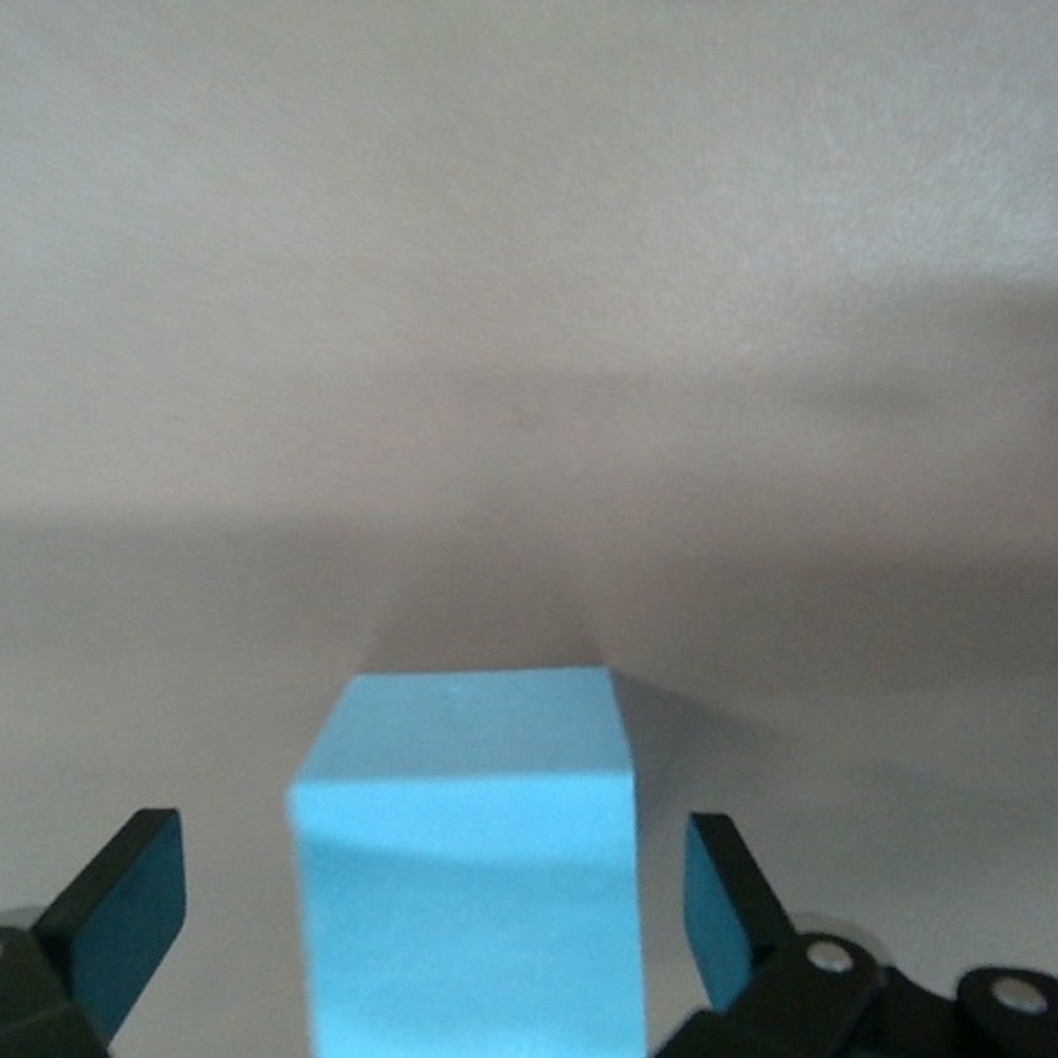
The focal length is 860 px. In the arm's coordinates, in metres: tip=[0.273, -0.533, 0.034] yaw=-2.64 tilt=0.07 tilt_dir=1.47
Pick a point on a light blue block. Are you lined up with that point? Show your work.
Light blue block: pixel (463, 816)
Where the gripper would land: (433, 861)
Error right in the image ≈ 0.008 m
Error up in the image ≈ 0.016 m
Image right, in the arm's axes = (cos(yaw), sin(yaw)) = (cos(-2.64), sin(-2.64)) = (-0.877, -0.481)
Image up, in the arm's axes = (-sin(yaw), cos(yaw)) = (0.481, -0.877)
Move = error right × image right + error up × image up = 0.008 × (-0.877, -0.481) + 0.016 × (0.481, -0.877) = (0.001, -0.018) m
New position = tip + move = (0.273, -0.533) + (0.001, -0.018) = (0.274, -0.551) m
Length of the move = √(0.001² + (-0.018)²) = 0.018 m
Lined up (within 0.02 m)? 0.018 < 0.02, so yes
